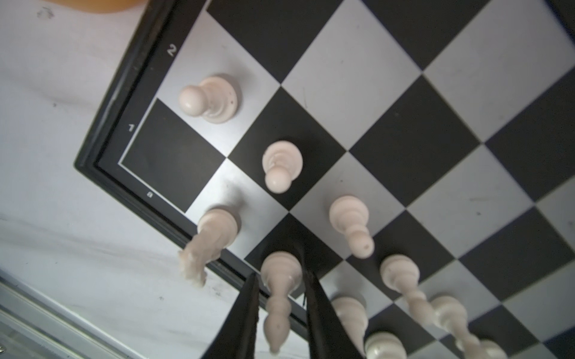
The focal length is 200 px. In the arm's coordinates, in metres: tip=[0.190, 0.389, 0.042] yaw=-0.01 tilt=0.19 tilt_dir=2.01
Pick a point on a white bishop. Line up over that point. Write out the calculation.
White bishop: pixel (280, 280)
Spot straight below the gripper: (277, 284)
Gap right in the picture: about 0.001 m
Gap up in the picture: about 0.007 m
Picture right, in the arm's axes = (cos(yaw), sin(yaw)) = (cos(-0.01), sin(-0.01)) = (1.000, -0.010)
Picture up, in the arm's axes = (-sin(yaw), cos(yaw)) = (0.010, 1.000)
Move = gap right * picture right + gap up * picture up = 0.001 * (1.000, -0.010) + 0.007 * (0.010, 1.000) = (0.001, 0.007) m
New position = tip + move = (0.190, 0.389) + (0.001, 0.007) = (0.191, 0.396) m
Length of the move = sqrt(0.001^2 + 0.007^2) = 0.007 m
Lined up before moving (within 0.02 m)? 0.007 < 0.02, so yes
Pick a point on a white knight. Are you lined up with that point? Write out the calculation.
White knight: pixel (211, 236)
Spot straight below the gripper: (277, 284)
Gap right in the picture: about -0.026 m
Gap up in the picture: about 0.029 m
Picture right, in the arm's axes = (cos(yaw), sin(yaw)) = (cos(-0.01), sin(-0.01)) = (1.000, -0.010)
Picture up, in the arm's axes = (-sin(yaw), cos(yaw)) = (0.010, 1.000)
Move = gap right * picture right + gap up * picture up = -0.026 * (1.000, -0.010) + 0.029 * (0.010, 1.000) = (-0.026, 0.029) m
New position = tip + move = (0.190, 0.389) + (-0.026, 0.029) = (0.164, 0.418) m
Length of the move = sqrt((-0.026)^2 + 0.029^2) = 0.039 m
Lined up (within 0.02 m)? 0.039 >= 0.02, so no
